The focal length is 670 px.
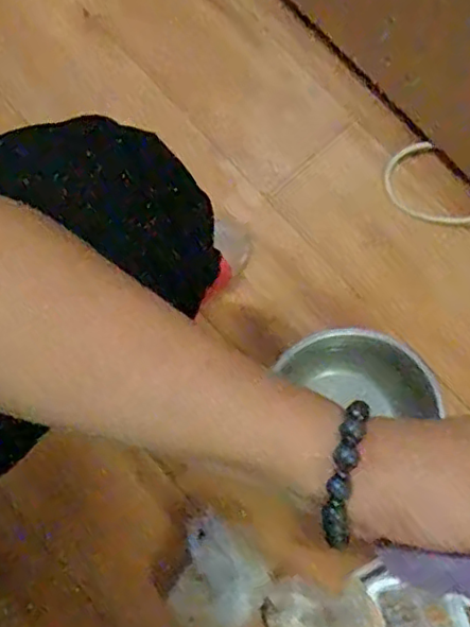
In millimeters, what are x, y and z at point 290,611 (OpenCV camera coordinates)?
(61, 332, 735)

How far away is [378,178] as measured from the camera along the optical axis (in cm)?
90.8

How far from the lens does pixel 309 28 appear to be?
2.811 feet

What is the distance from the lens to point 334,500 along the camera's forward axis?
0.272m

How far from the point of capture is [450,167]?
87.6cm

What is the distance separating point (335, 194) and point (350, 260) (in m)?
0.092

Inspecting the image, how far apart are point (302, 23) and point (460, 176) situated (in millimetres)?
278

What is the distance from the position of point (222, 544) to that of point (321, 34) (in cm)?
64.0

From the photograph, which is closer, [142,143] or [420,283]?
[142,143]

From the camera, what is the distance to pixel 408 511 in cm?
26.9

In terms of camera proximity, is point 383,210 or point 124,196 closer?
point 124,196

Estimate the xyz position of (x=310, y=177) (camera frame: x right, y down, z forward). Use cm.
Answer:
(10.2, -18.6, 93.3)

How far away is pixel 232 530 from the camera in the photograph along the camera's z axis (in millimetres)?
767

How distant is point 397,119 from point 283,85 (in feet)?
0.507

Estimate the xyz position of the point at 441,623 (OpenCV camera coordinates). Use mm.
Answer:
(213, 320, 690)

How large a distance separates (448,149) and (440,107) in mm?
52

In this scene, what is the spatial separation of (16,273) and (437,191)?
0.713 meters

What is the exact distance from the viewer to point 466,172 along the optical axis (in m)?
0.867

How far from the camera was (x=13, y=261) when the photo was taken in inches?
11.27

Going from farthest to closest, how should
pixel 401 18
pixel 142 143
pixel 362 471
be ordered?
pixel 401 18 > pixel 142 143 > pixel 362 471

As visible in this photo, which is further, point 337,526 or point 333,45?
point 333,45

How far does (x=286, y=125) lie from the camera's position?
3.016 feet

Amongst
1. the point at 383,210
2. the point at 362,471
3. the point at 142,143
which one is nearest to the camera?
the point at 362,471
